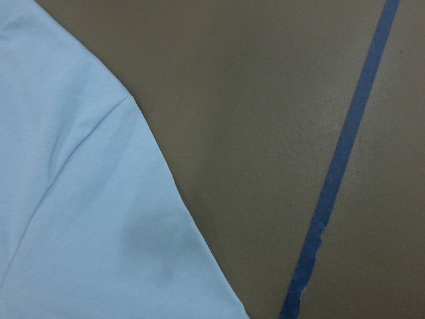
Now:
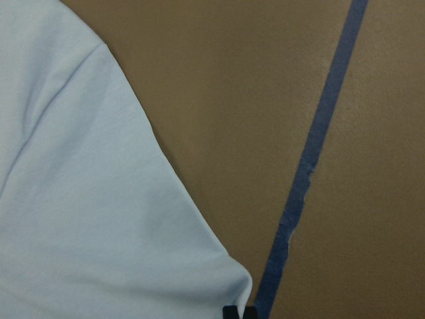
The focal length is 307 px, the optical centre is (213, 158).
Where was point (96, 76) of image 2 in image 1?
[122, 127]
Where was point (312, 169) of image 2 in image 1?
[324, 227]
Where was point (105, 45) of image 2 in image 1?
[132, 98]
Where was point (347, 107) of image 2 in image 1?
[356, 170]
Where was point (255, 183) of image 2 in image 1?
[270, 238]
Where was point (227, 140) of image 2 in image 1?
[244, 195]
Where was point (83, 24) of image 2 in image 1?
[111, 76]
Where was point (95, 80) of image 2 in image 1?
[121, 130]
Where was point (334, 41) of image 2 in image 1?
[344, 106]
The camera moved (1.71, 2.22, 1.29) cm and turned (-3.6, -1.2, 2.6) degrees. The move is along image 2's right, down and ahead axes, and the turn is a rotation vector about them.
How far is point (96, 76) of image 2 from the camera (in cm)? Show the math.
Match in image 1: (122, 127)
Lens distortion: small
Without the rotation = (122, 127) rotated by (3.6, 1.2, -2.6) degrees = (127, 112)
Shift in y = 112 - 76 = 36 px
Pixels from centre = 112 - 158 = -46 px
Depth = (focal length × move down - pixels from centre × move ahead) / shift = (307 × 2.22 - (-46) × 1.29) / 36 = (681.54 - (-59.34)) / 36 = 740.88 / 36 = 20.6 cm
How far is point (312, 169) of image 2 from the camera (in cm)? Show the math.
Match in image 1: (324, 227)
Lens distortion: small
Without the rotation = (324, 227) rotated by (3.6, 1.2, -2.6) degrees = (333, 202)
Shift in y = 202 - 169 = 33 px
Pixels from centre = 202 - 158 = 44 px
Depth = (focal length × move down - pixels from centre × move ahead) / shift = (307 × 2.22 - 44 × 1.29) / 33 = (681.54 - 56.76) / 33 = 624.78 / 33 = 18.9 cm
